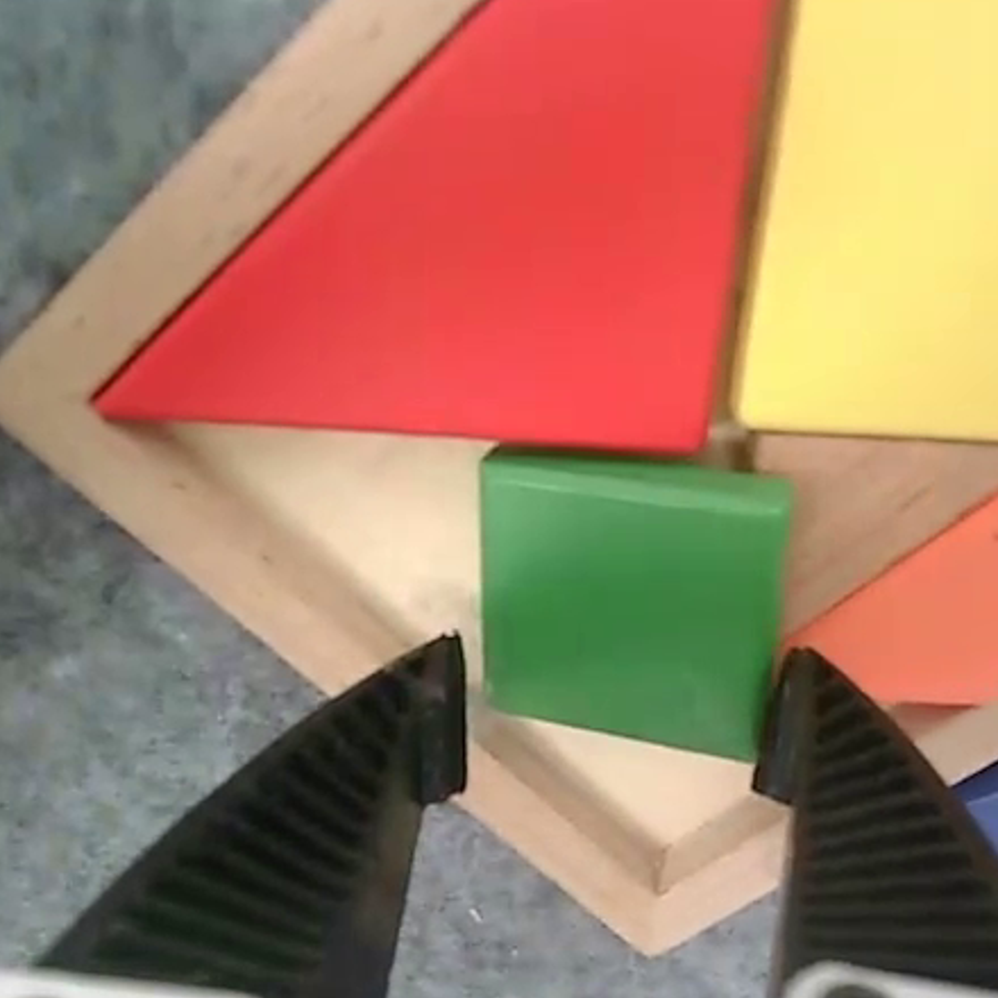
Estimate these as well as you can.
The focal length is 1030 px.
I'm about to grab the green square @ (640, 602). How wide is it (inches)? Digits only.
1.4
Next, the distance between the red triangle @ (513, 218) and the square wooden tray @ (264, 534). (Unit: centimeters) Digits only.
5.1
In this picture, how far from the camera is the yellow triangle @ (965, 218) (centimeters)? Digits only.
10.3
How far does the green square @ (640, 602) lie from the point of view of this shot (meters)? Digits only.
0.118
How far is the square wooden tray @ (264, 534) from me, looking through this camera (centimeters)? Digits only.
12.7
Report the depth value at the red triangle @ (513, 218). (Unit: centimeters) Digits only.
10.3
